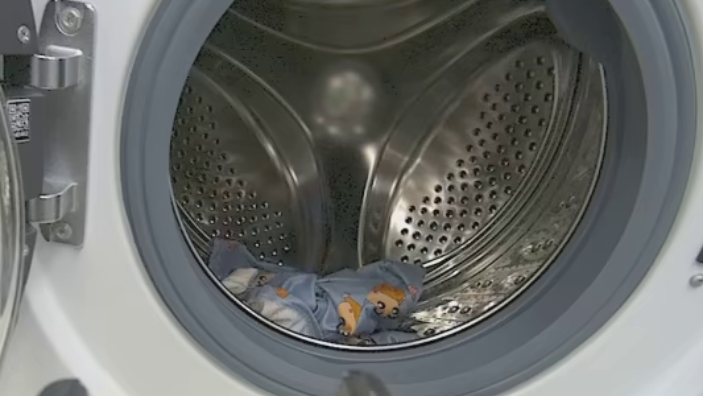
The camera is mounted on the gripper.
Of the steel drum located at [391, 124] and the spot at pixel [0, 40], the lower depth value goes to the spot at pixel [0, 40].
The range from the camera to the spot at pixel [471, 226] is 64 cm.
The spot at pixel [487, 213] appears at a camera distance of 63 cm.
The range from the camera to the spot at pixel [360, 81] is 59 cm.
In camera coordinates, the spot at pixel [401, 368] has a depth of 42 cm.
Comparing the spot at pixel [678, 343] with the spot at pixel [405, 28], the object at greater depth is the spot at pixel [405, 28].
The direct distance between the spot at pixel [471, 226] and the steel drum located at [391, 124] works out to 12 cm.
